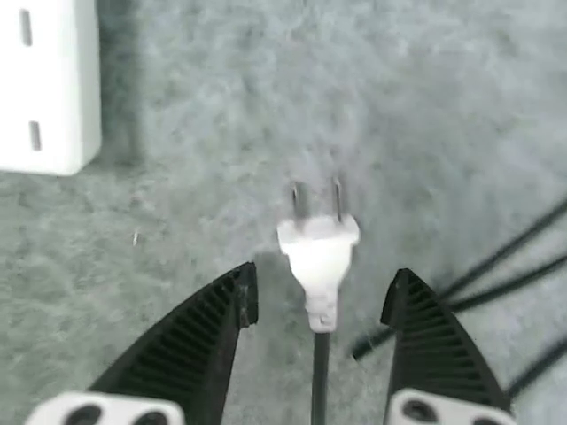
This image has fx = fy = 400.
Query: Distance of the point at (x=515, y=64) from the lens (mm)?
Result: 118 mm
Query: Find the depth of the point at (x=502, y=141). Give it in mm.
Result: 128 mm
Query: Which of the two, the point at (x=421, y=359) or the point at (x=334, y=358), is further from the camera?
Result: the point at (x=334, y=358)
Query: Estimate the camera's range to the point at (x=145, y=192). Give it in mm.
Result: 119 mm
